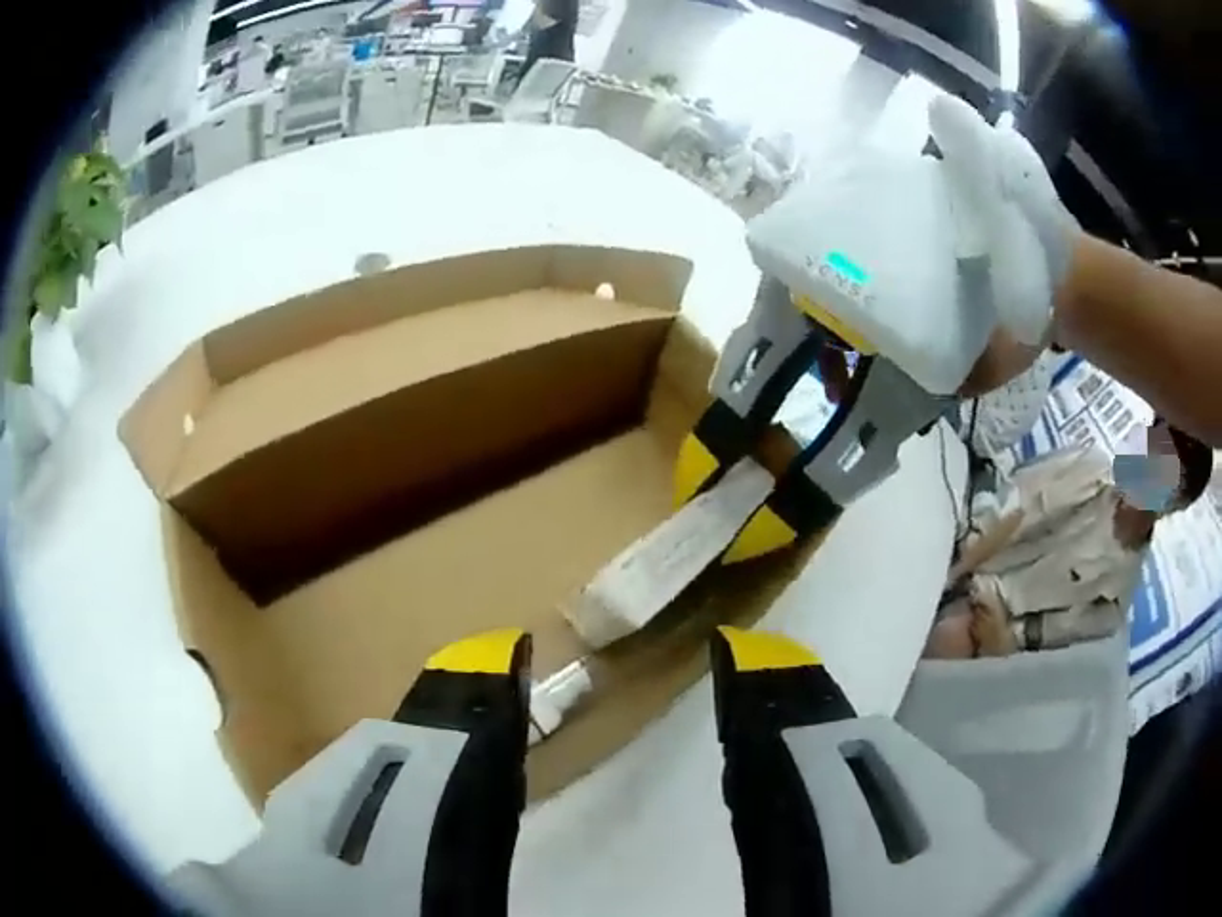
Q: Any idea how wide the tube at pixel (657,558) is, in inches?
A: About 1.1 inches
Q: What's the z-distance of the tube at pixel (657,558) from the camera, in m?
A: About 0.160 meters
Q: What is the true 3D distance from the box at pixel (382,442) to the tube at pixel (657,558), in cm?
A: About 13.2 centimeters
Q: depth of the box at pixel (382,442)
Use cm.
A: About 15.9 centimeters
